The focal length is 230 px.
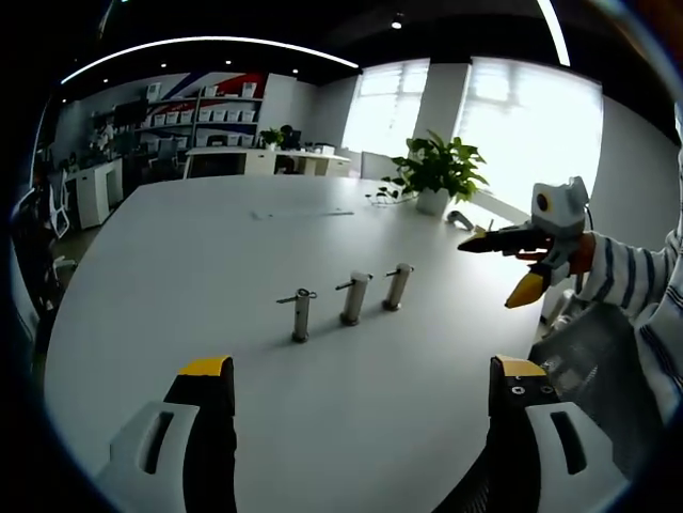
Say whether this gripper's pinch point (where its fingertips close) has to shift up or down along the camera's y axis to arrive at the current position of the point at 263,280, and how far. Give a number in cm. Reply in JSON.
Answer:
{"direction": "up", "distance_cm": 3.1}

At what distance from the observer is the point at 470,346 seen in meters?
0.268

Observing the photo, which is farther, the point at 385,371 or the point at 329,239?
the point at 329,239

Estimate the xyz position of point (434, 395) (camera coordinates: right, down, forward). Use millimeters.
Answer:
(80, 139, 194)

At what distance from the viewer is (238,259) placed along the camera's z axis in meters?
0.332

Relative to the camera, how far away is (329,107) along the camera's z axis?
4189 millimetres

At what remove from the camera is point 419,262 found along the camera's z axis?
1.540 ft

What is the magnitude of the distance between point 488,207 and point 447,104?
1.422m

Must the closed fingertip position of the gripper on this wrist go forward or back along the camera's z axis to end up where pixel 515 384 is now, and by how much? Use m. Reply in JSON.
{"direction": "back", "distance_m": 0.046}

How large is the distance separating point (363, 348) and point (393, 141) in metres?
3.607

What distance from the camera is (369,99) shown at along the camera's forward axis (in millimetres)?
3353

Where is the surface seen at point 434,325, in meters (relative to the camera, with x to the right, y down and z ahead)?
(0.109, 0.090, 0.296)

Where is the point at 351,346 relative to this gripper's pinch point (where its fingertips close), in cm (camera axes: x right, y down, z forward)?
(-1.0, 3.6, 12.2)

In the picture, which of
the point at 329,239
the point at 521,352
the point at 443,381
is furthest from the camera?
the point at 329,239

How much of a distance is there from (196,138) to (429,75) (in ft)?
15.098

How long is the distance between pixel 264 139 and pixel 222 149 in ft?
2.138

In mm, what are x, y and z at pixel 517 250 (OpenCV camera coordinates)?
(211, -15, 244)

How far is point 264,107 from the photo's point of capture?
154.74 inches

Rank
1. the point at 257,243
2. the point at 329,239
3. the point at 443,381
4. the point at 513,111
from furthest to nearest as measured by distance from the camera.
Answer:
1. the point at 513,111
2. the point at 329,239
3. the point at 257,243
4. the point at 443,381

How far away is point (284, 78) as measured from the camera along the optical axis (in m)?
3.810

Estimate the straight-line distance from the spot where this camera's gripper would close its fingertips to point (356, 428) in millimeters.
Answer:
92

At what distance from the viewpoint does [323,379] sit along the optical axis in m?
0.193

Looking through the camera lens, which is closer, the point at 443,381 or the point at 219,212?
the point at 443,381

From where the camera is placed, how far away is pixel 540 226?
0.753ft

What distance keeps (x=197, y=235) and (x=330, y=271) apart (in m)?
0.283

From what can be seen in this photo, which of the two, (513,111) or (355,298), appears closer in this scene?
(355,298)

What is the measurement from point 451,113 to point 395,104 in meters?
1.209
